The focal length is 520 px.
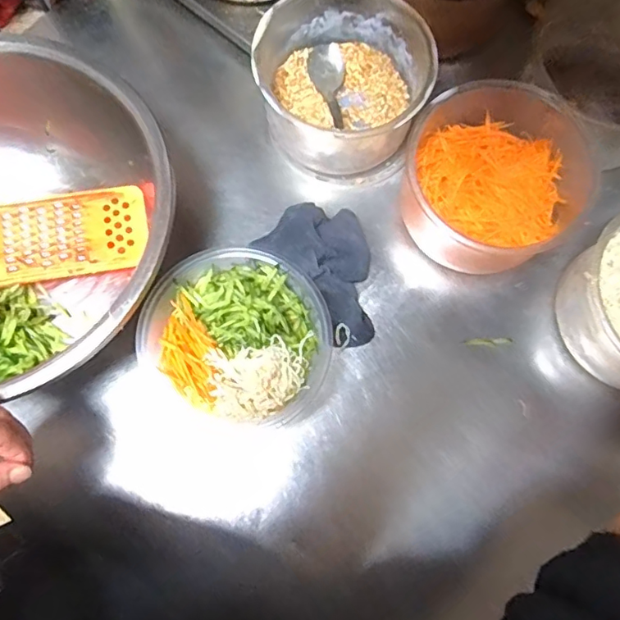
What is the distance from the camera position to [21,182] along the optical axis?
1.876 ft

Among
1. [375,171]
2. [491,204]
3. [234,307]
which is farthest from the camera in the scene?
[375,171]

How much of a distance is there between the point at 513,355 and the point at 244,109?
40.3 cm

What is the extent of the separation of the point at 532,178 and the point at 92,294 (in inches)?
18.63

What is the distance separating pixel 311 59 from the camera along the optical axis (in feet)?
1.948

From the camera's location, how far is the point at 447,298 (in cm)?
54.6

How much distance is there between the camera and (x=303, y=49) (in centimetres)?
58.7

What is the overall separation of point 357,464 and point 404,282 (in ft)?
0.629

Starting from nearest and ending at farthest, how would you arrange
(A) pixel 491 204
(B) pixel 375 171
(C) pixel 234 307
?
(C) pixel 234 307
(A) pixel 491 204
(B) pixel 375 171

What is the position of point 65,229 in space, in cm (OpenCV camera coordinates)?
(-24.9, -8.2, 53.2)

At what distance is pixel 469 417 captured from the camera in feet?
1.687

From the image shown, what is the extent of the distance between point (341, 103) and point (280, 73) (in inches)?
2.90

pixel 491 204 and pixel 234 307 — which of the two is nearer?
pixel 234 307

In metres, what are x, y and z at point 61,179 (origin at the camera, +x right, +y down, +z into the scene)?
(-0.273, -0.144, 0.576)

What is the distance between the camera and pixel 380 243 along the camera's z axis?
0.566 meters

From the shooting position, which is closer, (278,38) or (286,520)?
(286,520)

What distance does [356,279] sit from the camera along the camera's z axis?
1.788 feet

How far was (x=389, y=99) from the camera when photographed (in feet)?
1.933

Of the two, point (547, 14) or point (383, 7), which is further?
point (547, 14)

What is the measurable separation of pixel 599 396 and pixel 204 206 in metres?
0.457

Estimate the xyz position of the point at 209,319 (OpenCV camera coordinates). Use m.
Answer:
(-0.089, 0.008, 0.466)

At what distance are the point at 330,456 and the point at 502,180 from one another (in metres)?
0.329

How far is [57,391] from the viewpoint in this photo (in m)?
0.509
